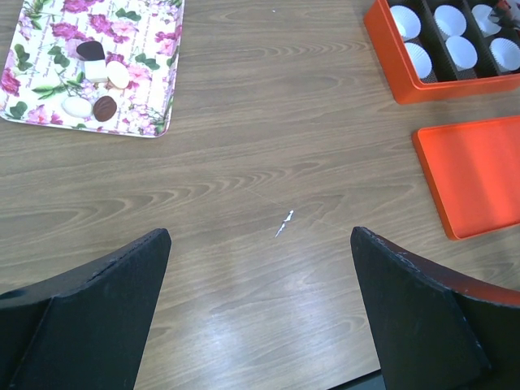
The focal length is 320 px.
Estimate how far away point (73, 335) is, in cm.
7.6
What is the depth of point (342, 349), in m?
0.427
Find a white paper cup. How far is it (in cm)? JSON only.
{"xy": [407, 20], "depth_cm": 58.4}
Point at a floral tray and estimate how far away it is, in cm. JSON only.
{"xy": [138, 32], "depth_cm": 47.8}
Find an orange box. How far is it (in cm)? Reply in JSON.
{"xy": [409, 89], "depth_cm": 53.5}
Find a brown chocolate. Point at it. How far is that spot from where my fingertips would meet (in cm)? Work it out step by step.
Where the fingertips would meet: at (258, 235), depth ≈ 14.9 cm
Brown chocolate: at (106, 107), depth ≈ 43.0 cm
Ahead = object depth - fingertip depth = 43.0 - 14.9 = 28.1 cm
Right of the fingertips ≈ -21.2 cm
Down from the fingertips ≈ -14.0 cm
Distance = sqrt(ahead^2 + right^2 + down^2) = sqrt(28.1^2 + (-21.2)^2 + (-14.0)^2) = 37.9 cm
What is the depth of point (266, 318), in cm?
41.5
